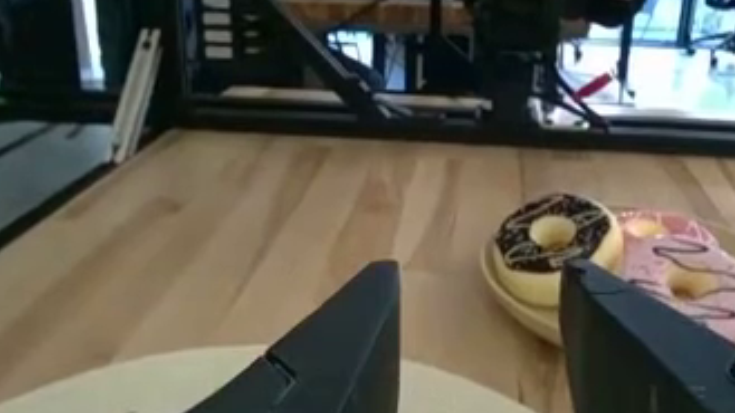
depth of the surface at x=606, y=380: 3 in
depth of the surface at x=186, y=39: 31 in
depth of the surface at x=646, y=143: 29 in
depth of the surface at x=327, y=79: 30 in
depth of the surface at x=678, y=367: 3 in
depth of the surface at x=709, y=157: 28 in
